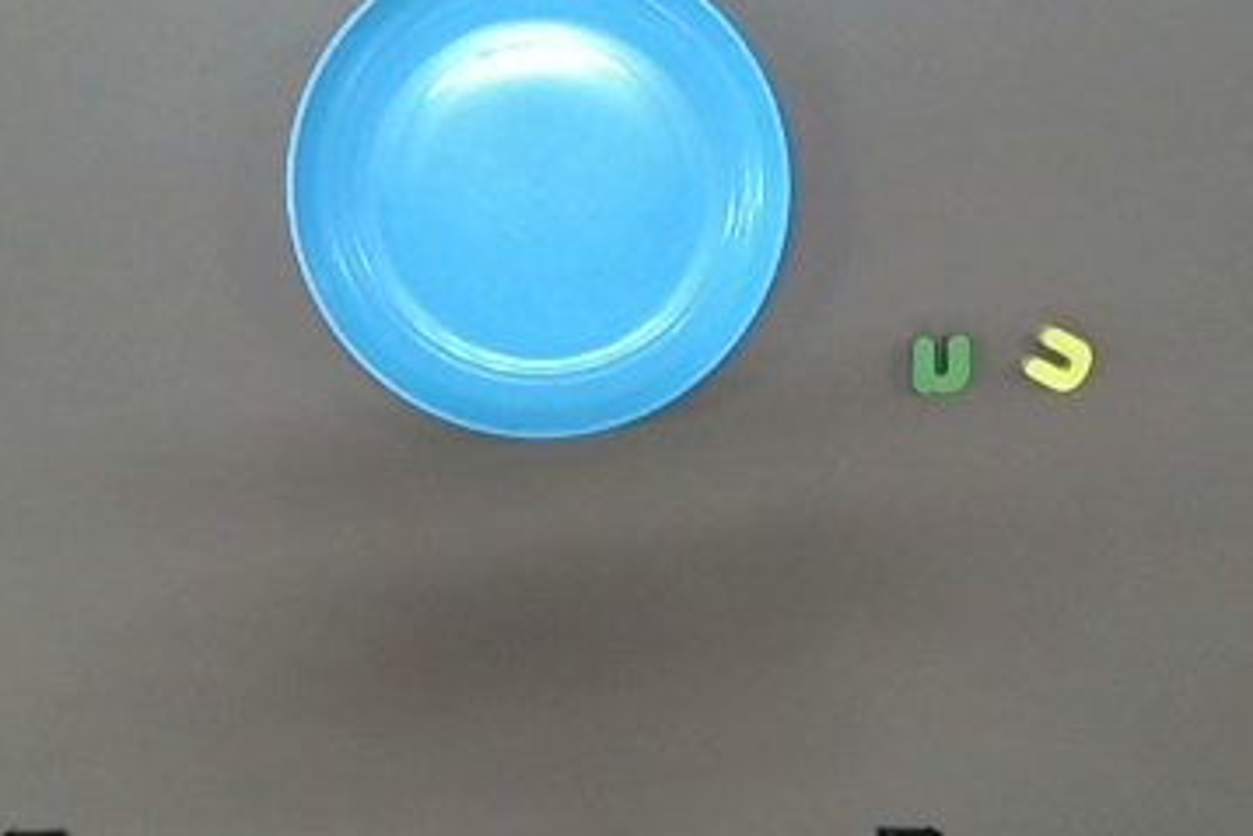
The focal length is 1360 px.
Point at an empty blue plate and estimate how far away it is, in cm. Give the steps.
Position in the image: (544, 183)
Edge pixels: (359, 7), (718, 366)
Size in the image = √((718 - 359)² + (366 - 7)²) = 508 px
Physical size ≈ 19.9 cm
Depth = focal length · physical size / size in the image = 1360 · 19.9 / 508 = 53.3 cm
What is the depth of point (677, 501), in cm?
57.8
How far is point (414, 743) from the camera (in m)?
0.60
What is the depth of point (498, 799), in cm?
60.2
